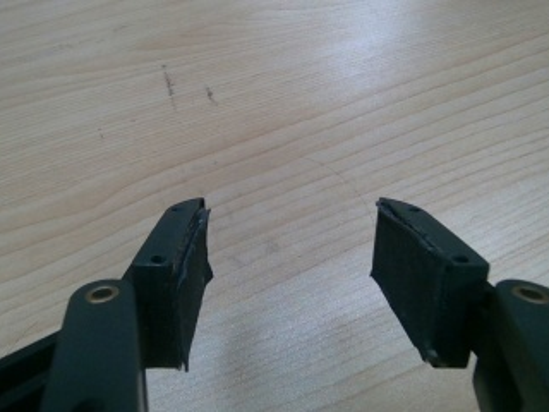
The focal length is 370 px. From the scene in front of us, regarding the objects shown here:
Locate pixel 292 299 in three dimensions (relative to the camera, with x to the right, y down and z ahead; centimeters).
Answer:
(0.7, 3.6, 14.5)

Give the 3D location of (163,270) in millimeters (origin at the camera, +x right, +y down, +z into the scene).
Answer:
(-21, 12, 70)

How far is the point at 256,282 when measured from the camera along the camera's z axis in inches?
5.87

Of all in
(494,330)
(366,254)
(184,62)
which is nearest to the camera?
(494,330)

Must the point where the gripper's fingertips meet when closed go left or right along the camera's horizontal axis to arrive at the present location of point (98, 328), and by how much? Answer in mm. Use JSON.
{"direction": "left", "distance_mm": 31}

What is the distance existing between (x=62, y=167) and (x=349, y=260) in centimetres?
15.0

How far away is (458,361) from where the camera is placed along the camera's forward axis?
78 mm

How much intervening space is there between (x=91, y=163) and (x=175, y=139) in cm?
4.5

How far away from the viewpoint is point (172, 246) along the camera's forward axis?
0.254 ft

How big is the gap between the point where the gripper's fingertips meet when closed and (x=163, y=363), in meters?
0.053

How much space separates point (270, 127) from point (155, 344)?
139mm

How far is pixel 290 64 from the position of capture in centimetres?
21.9

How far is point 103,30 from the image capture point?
24.9cm

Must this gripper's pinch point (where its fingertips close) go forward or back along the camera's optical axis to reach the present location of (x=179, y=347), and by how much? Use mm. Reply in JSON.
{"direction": "back", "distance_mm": 39}

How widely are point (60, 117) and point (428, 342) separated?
21.5 cm

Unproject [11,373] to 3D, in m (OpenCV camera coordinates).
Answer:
(-0.045, 0.028, 0.060)

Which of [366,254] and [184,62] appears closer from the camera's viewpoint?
[366,254]

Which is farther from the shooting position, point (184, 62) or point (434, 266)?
point (184, 62)

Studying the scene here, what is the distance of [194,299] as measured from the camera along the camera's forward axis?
0.285 ft

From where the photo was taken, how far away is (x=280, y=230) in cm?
16.1

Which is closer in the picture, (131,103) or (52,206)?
(52,206)

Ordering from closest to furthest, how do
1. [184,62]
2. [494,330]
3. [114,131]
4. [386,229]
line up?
1. [494,330]
2. [386,229]
3. [114,131]
4. [184,62]

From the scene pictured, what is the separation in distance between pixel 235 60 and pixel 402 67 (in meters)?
0.096

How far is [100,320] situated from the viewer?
6.1 centimetres

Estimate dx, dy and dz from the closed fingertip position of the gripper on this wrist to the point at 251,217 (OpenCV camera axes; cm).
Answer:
(-1.3, -0.3, 5.2)

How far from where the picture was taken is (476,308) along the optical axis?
0.075 m

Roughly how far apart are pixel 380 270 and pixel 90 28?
257 mm
